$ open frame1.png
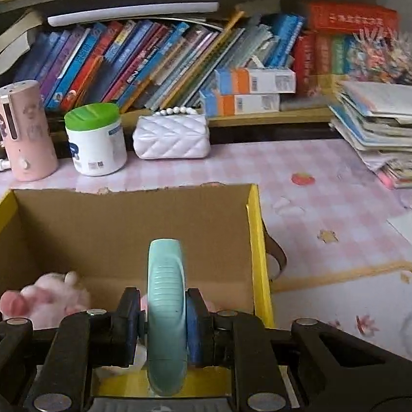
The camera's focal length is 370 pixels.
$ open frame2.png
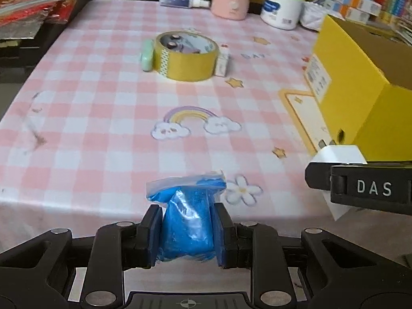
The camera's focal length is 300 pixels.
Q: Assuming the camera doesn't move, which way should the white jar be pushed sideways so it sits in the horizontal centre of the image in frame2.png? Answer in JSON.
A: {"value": "left"}
